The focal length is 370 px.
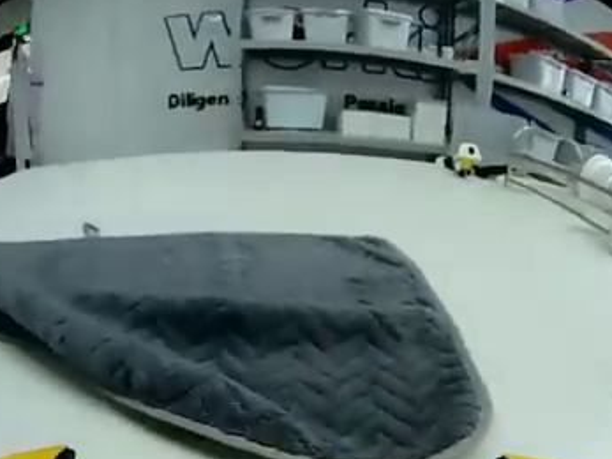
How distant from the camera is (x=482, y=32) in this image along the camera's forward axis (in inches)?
75.20

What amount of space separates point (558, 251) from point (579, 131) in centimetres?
335.8

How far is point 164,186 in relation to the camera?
0.672m

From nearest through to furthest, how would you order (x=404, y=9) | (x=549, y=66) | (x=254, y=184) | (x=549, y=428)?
(x=549, y=428) < (x=254, y=184) < (x=549, y=66) < (x=404, y=9)

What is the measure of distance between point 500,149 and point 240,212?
2.023 meters

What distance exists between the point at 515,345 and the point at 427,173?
2.445 ft

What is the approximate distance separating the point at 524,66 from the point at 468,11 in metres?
0.598

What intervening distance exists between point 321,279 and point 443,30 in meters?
2.908

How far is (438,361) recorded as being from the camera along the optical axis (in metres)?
0.224

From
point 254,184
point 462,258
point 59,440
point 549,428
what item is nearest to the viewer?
point 59,440

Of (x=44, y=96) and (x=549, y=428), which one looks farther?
(x=44, y=96)

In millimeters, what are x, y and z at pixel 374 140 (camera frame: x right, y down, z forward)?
(433, -566, 2288)

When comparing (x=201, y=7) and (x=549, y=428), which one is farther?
(x=201, y=7)

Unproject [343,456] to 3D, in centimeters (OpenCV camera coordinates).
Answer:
(1.9, 10.4, 15.0)

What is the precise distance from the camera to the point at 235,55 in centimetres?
249.2

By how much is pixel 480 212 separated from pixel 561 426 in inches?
19.49

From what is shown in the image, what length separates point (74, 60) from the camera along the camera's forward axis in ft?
7.333

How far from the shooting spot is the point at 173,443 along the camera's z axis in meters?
0.159

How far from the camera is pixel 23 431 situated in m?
0.143

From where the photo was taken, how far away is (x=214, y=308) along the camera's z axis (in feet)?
0.834

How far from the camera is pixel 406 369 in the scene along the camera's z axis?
0.713ft

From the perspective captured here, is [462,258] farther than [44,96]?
No

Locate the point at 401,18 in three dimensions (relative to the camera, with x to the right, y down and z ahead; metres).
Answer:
(0.578, -1.275, 1.935)
